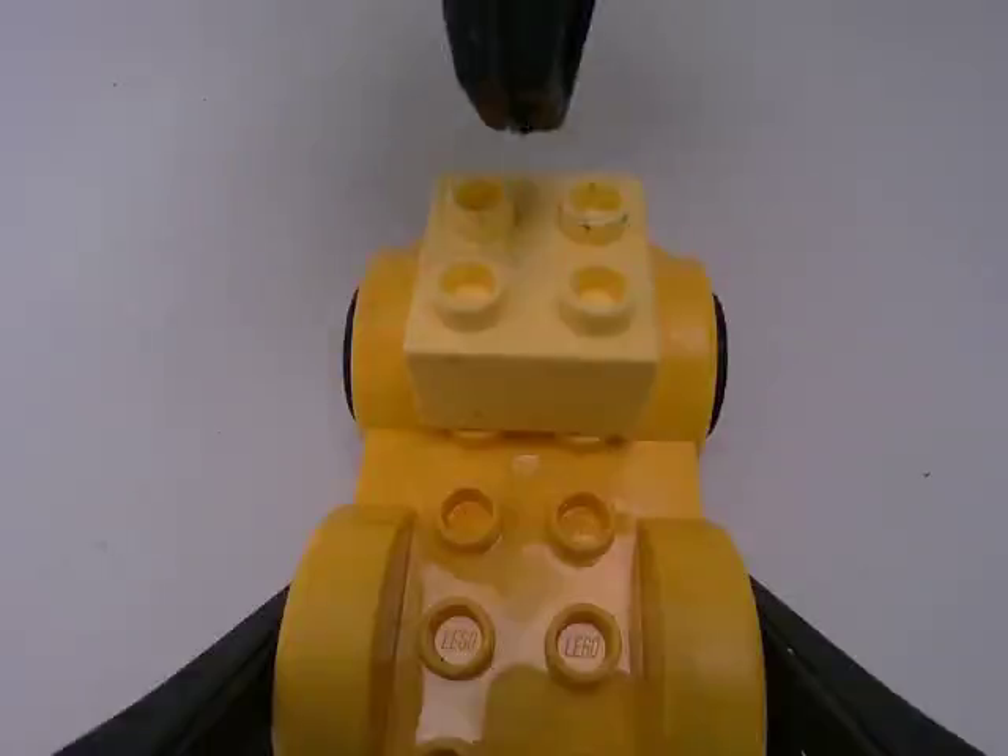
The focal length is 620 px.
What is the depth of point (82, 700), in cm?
9.3
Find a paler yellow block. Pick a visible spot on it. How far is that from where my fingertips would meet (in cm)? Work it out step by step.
Where the fingertips would meet: at (520, 607), depth ≈ 9.5 cm
Paler yellow block: at (529, 300), depth ≈ 8.4 cm
Ahead = object depth - fingertip depth = 8.4 - 9.5 = -1.1 cm
Right of the fingertips ≈ 0.1 cm
Down from the fingertips ≈ -4.6 cm
Straight-line distance = sqrt(ahead^2 + right^2 + down^2) = sqrt((-1.1)^2 + 0.1^2 + (-4.6)^2) = 4.7 cm
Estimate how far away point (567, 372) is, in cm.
8.2
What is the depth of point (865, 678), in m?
0.063
